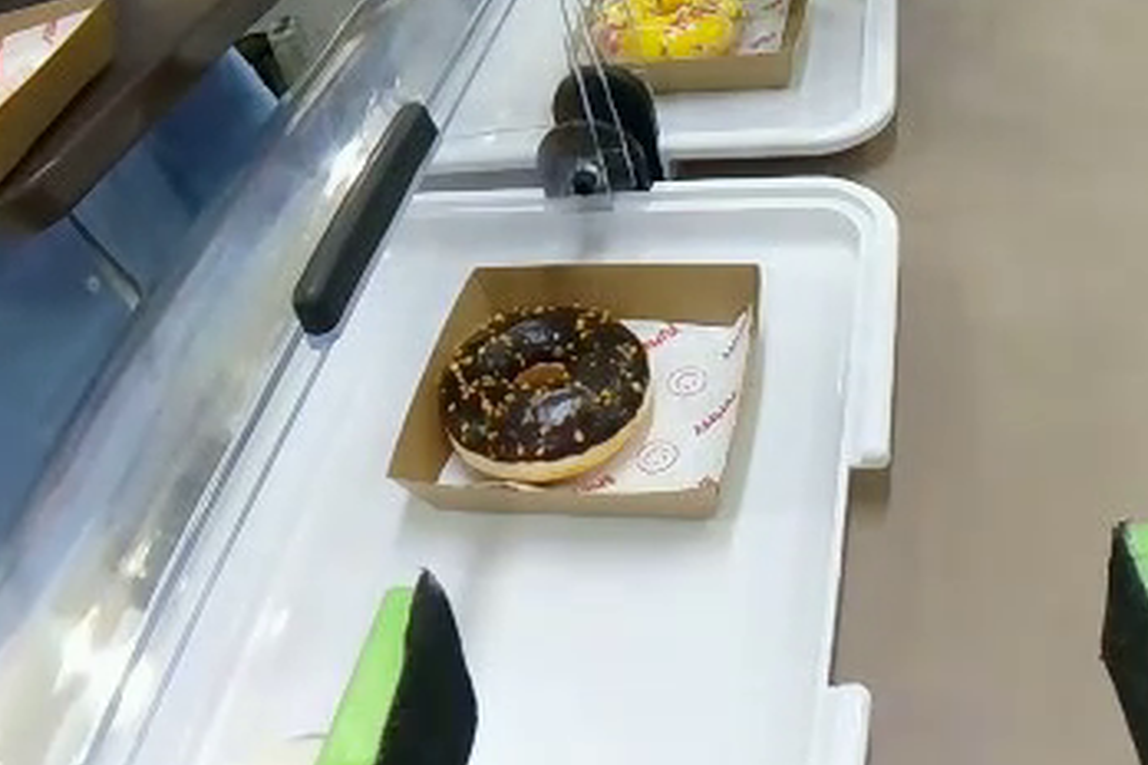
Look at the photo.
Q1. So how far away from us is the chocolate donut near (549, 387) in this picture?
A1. 51.4 cm

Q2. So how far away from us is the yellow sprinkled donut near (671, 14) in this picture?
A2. 73.7 cm

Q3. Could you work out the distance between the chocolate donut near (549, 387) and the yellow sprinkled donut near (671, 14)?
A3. 30.6 cm

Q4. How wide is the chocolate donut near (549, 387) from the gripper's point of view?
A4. 9.1 cm

